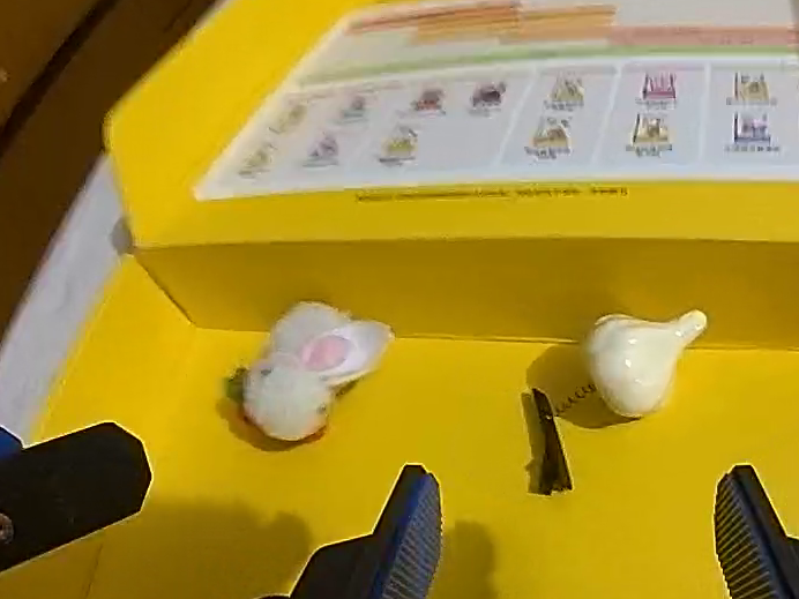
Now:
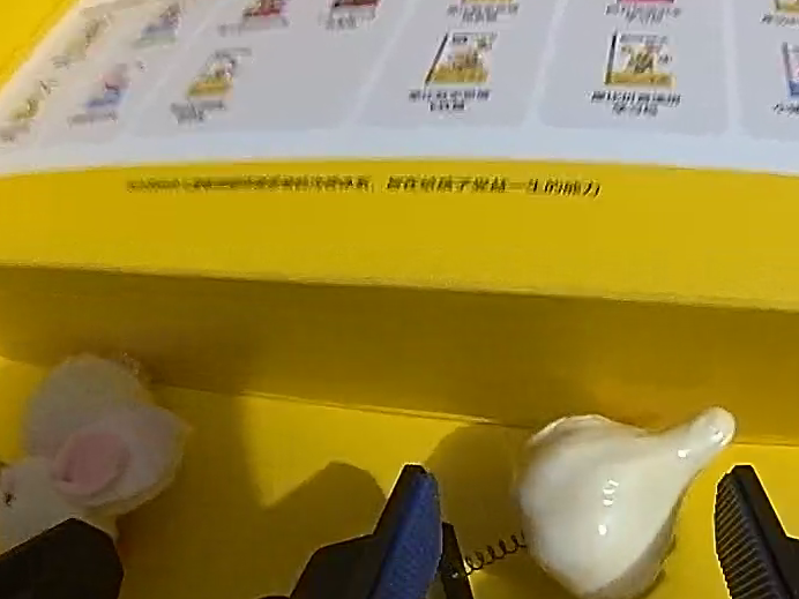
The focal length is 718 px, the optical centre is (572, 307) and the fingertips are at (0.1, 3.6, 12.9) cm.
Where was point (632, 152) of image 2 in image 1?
[646, 174]
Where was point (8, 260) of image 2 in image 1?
[244, 240]
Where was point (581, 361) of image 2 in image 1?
[617, 279]
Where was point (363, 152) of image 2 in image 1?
[500, 179]
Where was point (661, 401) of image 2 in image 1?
[665, 308]
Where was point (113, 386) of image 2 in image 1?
[330, 316]
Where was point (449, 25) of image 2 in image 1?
[545, 113]
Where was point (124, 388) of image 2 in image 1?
[336, 317]
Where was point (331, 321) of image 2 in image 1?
[482, 262]
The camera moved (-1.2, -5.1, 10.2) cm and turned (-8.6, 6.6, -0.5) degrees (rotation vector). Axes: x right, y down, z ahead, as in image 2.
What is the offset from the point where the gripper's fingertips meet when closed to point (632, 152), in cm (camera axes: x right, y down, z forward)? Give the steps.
In image 1: (646, 174)
Lens distortion: small
Corrected for the turn = (646, 174) rotated by (8.6, -6.6, 0.5) degrees = (566, 60)
Shift in y = 60 - 152 = -92 px
Pixels from centre = 60 - 307 = -247 px
Depth = (focal length · move down - pixels from centre · move ahead) / shift = (718 · (-5.1) - (-247) · 10.2) / (-92) = (-3661.8 - (-2519.4)) / (-92) = -1142.4 / (-92) = 12.4 cm
Right of the camera = (x - centre x) · depth / focal length = (632 - 572) · 12.4 / 718 = 1.0 cm
Down from the camera = (y - centre y) · depth / focal length = (152 - 307) · 12.4 / 718 = -2.7 cm
Offset = (right, down, depth) - fingertips = (1.0, -2.7, 12.4) - (0.1, 3.6, 12.9) = (0.9, -6.3, -0.5) cm
Is that point where the fingertips would close? no
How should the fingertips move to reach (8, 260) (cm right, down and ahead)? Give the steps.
In image 1: (244, 240)
Lens distortion: too large to triangulate
Estimated depth ≈ 12.4 cm
Right of the camera ≈ -12.6 cm
Down from the camera ≈ -1.1 cm
Offset = (right, down, depth) - fingertips = (-12.6, -1.1, 12.4) - (0.1, 3.6, 12.9) = (-12.7, -4.7, -0.5) cm
Is that point where the fingertips would close? no
